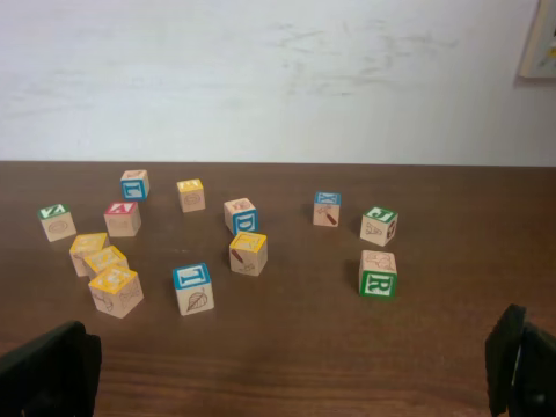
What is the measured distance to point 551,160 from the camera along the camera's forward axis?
0.62 metres

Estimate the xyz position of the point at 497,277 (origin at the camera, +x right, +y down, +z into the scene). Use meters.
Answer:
(0.219, 0.069, 0.376)

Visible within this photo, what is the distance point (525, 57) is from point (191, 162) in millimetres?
530

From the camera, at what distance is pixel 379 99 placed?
1.892 feet

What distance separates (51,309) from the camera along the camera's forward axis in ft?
1.10

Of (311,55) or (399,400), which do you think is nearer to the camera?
(399,400)

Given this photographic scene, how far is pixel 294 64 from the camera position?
1.814ft

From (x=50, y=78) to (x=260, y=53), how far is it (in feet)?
1.07

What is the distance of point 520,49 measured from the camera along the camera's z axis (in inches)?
21.19

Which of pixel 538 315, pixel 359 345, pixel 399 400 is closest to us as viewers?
pixel 399 400

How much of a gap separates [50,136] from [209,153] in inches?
10.47

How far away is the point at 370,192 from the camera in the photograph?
536mm

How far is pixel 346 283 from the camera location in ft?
1.21

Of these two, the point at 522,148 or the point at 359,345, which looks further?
the point at 522,148

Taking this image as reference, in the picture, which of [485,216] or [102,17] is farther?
[102,17]

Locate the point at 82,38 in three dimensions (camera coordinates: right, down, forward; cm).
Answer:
(-28.5, -24.8, 54.1)

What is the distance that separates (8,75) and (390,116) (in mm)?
597

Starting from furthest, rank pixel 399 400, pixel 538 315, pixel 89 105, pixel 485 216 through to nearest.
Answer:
pixel 89 105 > pixel 485 216 > pixel 538 315 > pixel 399 400

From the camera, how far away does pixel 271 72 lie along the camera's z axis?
559 mm

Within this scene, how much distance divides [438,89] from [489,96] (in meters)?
0.08

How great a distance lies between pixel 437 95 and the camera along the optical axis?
57.2 centimetres

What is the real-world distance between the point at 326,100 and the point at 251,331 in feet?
1.28

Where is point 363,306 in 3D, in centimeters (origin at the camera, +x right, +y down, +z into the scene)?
(7.7, 8.8, 34.0)
